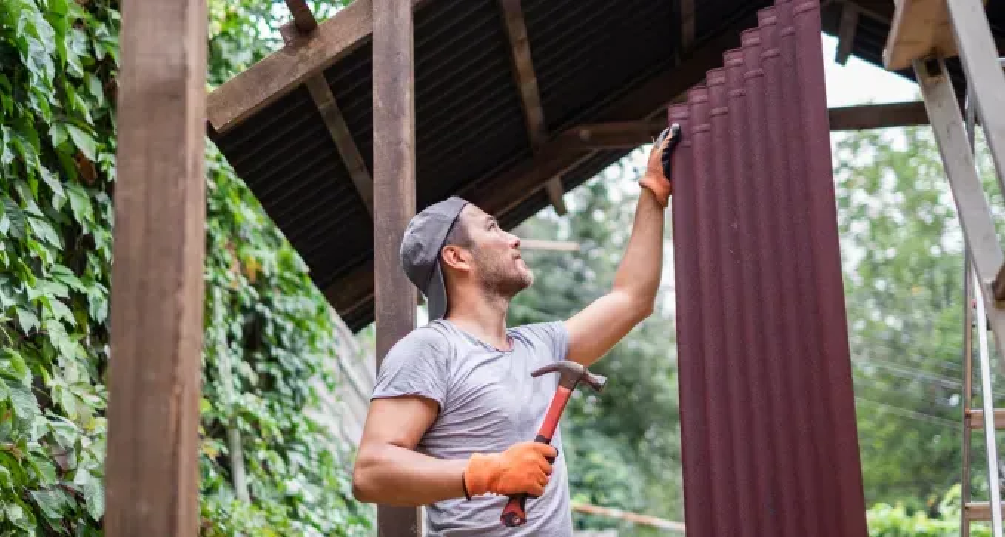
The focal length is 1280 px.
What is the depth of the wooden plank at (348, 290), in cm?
600.0
